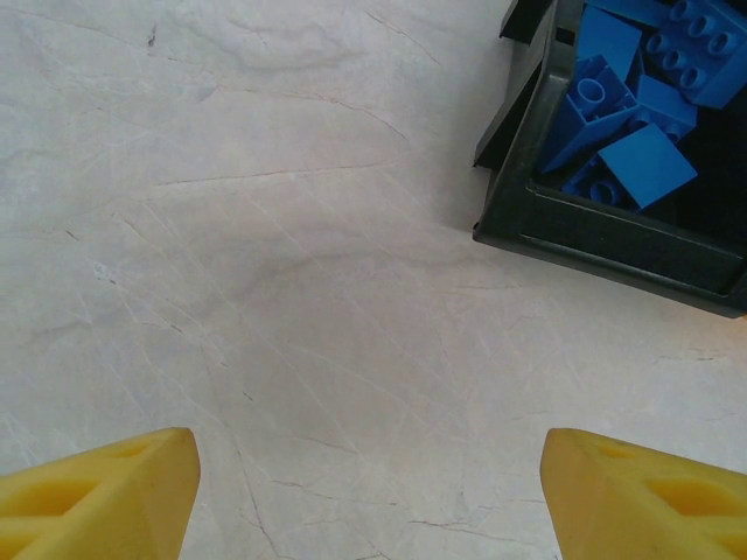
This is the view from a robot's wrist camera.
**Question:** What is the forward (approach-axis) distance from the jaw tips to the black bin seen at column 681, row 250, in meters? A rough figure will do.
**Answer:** 0.10

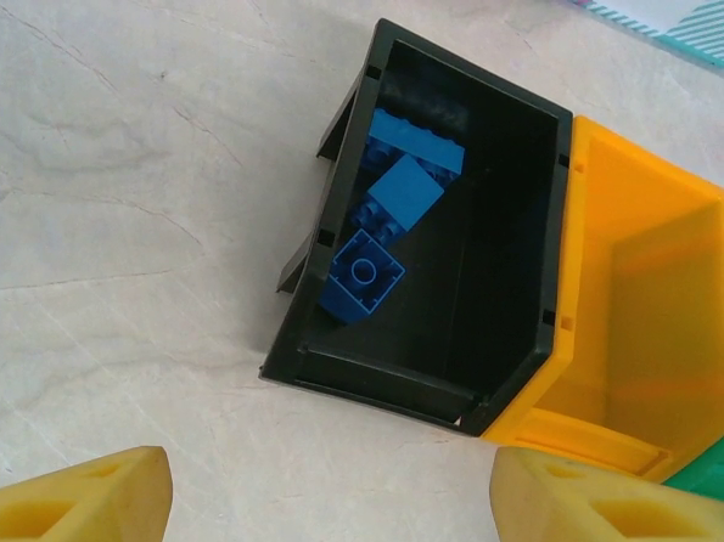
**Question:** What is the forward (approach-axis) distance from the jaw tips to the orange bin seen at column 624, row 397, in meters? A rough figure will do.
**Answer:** 0.17

